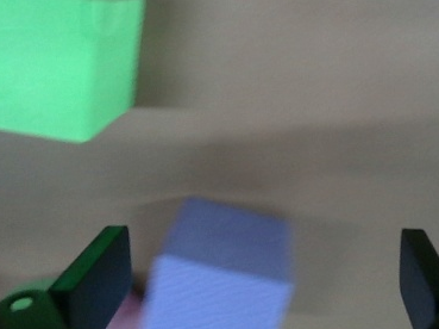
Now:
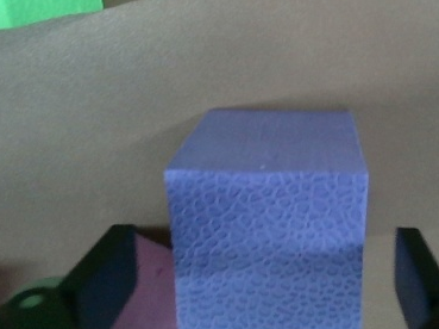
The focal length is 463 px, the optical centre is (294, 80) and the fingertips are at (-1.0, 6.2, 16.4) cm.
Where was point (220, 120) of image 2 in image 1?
[197, 211]
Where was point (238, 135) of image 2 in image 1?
[209, 230]
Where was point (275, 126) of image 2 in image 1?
[234, 227]
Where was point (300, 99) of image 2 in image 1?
[253, 201]
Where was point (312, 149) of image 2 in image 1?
[257, 257]
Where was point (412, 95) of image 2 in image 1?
[330, 218]
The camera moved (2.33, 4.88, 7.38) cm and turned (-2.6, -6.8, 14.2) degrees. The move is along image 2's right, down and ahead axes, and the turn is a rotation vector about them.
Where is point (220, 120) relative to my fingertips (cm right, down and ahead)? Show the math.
In image 1: (197, 211)
Lens distortion: small
Corrected for the turn = (197, 211) rotated by (2.6, 6.8, -14.2) degrees = (285, 200)
Disparity in y = 200 - 120 = 80 px
Pixels from centre = 200 - 80 = 120 px
Depth = (focal length * move down - pixels from centre * move ahead) / disparity = (463 * 4.88 - 120 * 7.38) / 80 = (2259.44 - 885.6) / 80 = 1373.84 / 80 = 17.2 cm
Right of the camera = (x - centre x) * depth / focal length = (220 - 294) * 17.2 / 463 = -2.7 cm
Down from the camera = (y - centre y) * depth / focal length = (120 - 80) * 17.2 / 463 = 1.5 cm
From the fingertips = (right, down, depth) - fingertips = (-2.7, 1.5, 17.2) - (-1.0, 6.2, 16.4) = (-1.7, -4.7, 0.8) cm
If I closed now, would that point be between the fingertips? no
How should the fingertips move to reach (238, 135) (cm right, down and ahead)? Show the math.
In image 1: (209, 230)
Lens distortion: small
Corrected for the turn = (209, 230) rotated by (2.6, 6.8, -14.2) degrees = (301, 215)
Disparity in y = 215 - 135 = 80 px
Pixels from centre = 215 - 80 = 135 px
Depth = (focal length * move down - pixels from centre * move ahead) / disparity = (463 * 4.88 - 135 * 7.38) / 80 = (2259.44 - 996.3) / 80 = 1263.14 / 80 = 15.8 cm
Right of the camera = (x - centre x) * depth / focal length = (238 - 294) * 15.8 / 463 = -1.9 cm
Down from the camera = (y - centre y) * depth / focal length = (135 - 80) * 15.8 / 463 = 1.9 cm
From the fingertips = (right, down, depth) - fingertips = (-1.9, 1.9, 15.8) - (-1.0, 6.2, 16.4) = (-0.9, -4.3, -0.6) cm
If I closed now, would that point be between the fingertips? no
